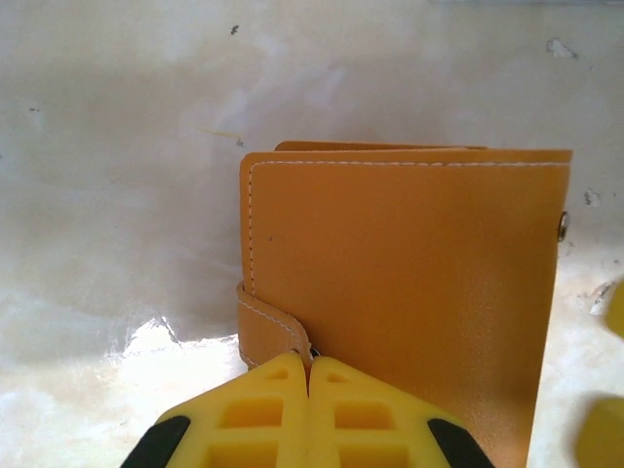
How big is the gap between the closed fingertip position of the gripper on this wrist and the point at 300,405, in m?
0.027

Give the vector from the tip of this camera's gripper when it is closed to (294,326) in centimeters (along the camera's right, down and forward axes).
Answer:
(-0.3, -1.2, 0.3)

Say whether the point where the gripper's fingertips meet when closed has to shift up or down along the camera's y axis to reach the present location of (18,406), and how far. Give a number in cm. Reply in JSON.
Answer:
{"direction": "down", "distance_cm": 2.0}

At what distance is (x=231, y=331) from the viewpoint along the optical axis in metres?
0.127

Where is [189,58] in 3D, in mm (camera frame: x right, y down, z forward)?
(-33, -51, 110)

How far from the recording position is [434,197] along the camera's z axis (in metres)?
0.077

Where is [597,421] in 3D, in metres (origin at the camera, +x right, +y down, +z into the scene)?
(0.047, 0.030, 0.062)

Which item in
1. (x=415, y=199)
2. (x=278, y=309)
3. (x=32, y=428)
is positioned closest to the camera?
(x=415, y=199)

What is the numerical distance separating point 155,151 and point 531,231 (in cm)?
10.0

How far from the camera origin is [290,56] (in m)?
0.114

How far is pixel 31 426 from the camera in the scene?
12.3 cm

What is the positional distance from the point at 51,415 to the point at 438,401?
121 millimetres

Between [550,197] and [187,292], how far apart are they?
0.333 feet

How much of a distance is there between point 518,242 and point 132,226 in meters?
0.103

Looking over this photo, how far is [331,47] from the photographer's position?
0.115 meters

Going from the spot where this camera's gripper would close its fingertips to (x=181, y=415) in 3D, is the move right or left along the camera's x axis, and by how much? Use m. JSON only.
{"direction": "left", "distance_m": 0.021}

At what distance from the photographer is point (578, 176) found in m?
0.136

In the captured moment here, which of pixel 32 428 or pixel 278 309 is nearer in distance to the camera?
pixel 278 309

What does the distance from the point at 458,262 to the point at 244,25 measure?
89 millimetres

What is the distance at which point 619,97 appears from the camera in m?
0.133

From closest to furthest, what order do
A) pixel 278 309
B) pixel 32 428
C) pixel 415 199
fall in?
1. pixel 415 199
2. pixel 278 309
3. pixel 32 428

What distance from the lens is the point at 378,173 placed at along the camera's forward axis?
8.1cm

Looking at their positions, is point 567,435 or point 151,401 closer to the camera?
point 151,401

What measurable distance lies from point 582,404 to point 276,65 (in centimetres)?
17.7

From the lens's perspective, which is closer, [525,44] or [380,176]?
[380,176]

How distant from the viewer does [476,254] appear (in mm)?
76

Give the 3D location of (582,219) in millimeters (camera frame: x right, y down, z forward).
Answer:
(102, -6, 140)
